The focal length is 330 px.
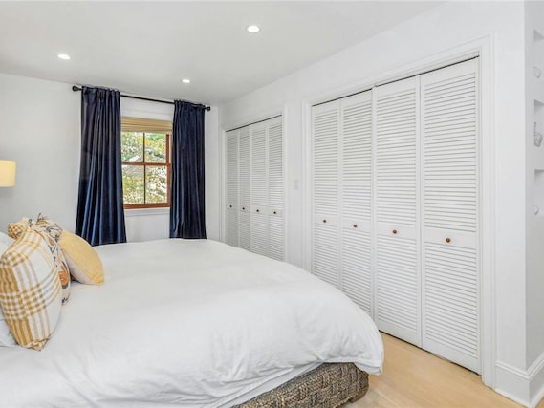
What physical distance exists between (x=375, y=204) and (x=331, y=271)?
2.71 feet

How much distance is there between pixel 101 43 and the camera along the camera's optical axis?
263 cm

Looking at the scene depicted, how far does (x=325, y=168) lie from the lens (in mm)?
3157

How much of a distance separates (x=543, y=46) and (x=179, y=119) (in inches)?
145

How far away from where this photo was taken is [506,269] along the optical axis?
191 centimetres

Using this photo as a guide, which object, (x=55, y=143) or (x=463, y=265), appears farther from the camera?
(x=55, y=143)

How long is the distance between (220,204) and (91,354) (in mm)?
3689

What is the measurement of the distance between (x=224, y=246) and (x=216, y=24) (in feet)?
5.67

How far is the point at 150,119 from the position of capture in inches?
167

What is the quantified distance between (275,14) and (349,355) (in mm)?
2192

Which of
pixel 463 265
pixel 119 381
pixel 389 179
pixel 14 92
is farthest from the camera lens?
pixel 14 92

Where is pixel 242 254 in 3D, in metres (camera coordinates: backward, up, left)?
(-2.45, -0.38, 0.22)

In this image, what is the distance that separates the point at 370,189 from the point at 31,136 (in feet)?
11.6

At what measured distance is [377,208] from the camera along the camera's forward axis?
2.69 m

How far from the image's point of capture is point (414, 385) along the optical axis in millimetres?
1976

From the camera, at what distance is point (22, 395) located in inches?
38.5

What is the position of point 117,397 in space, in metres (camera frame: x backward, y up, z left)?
(-1.11, -0.67, 0.53)

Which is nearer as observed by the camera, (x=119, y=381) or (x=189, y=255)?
(x=119, y=381)

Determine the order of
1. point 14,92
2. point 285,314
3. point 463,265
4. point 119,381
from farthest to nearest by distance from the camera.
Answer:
point 14,92 → point 463,265 → point 285,314 → point 119,381

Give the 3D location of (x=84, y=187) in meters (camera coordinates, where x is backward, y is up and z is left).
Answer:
(-3.64, 0.18, 2.13)

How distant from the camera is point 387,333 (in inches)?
104

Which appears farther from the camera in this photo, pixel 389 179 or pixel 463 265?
pixel 389 179

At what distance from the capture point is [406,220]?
8.16ft
